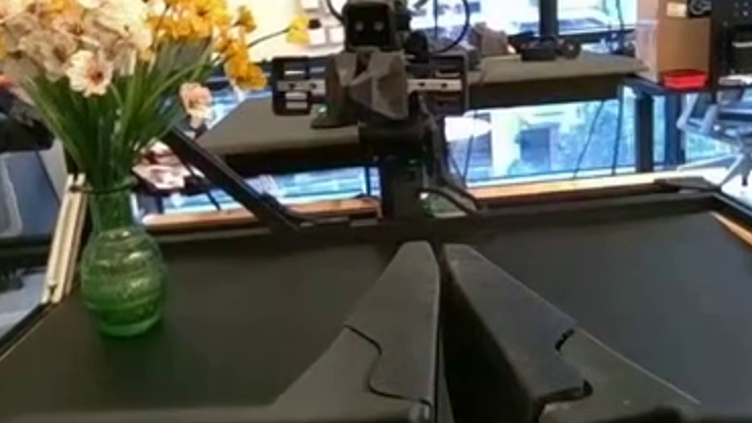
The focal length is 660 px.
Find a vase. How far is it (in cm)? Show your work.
Location: (120, 267)
Edge pixels: (122, 188), (122, 336)
Apparent size = 336 − 188 = 148 px
Real size ≈ 13.2 cm
Depth = focal length × real size ÷ apparent size = 660 × 13.2 ÷ 148 = 58.9 cm
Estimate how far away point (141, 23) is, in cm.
47.2
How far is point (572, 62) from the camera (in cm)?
123.9
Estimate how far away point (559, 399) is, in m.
0.061
